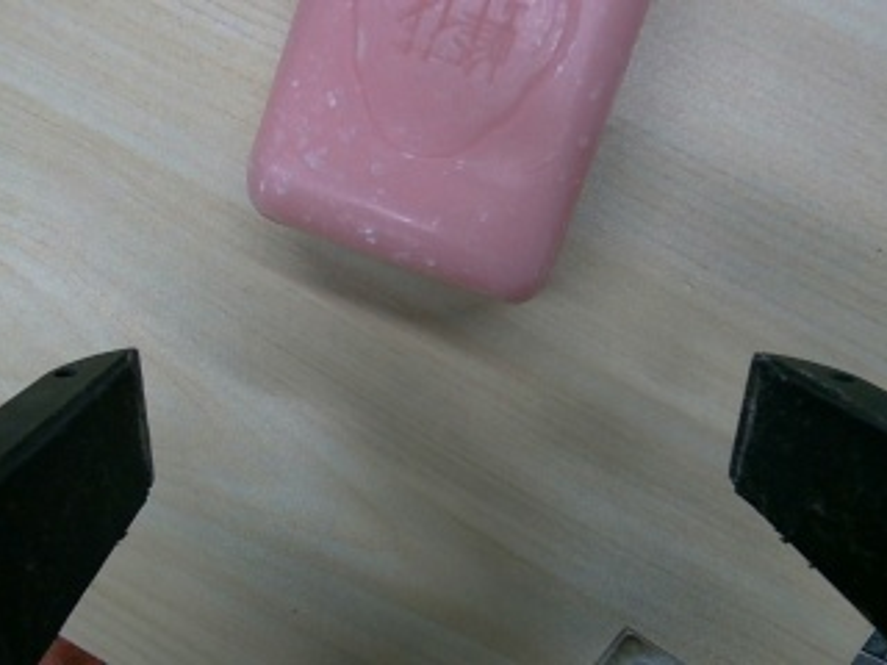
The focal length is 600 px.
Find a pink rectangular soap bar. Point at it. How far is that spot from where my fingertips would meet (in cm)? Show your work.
Where the fingertips would meet: pixel (434, 367), depth ≈ 11.2 cm
Pink rectangular soap bar: pixel (447, 131), depth ≈ 9.0 cm
Forward = object depth - fingertip depth = 9.0 - 11.2 = -2.2 cm
Right of the fingertips ≈ 0.0 cm
Down from the fingertips ≈ -3.7 cm
Straight-line distance = √(forward² + right² + down²) = √((-2.2)² + 0.0² + (-3.7)²) = 4.3 cm
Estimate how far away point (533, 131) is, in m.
0.089
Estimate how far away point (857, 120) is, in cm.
11.1
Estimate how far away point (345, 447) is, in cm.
12.8
